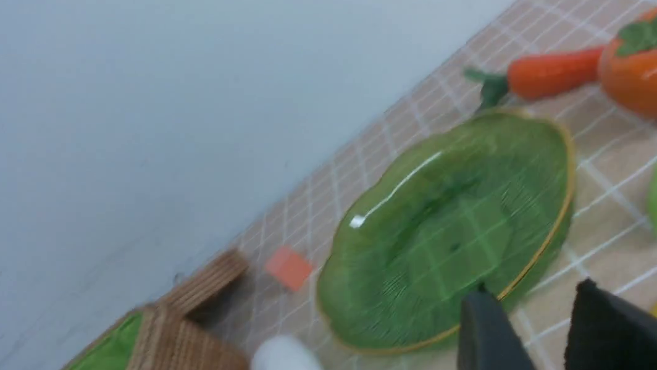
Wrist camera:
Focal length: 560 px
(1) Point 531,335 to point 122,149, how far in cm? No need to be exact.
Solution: 62
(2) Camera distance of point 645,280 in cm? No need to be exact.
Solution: 33
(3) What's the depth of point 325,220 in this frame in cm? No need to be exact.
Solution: 71
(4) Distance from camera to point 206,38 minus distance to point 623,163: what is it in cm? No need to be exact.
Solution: 32
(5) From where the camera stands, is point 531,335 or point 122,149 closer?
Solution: point 531,335
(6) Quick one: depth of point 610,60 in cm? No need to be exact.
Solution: 40
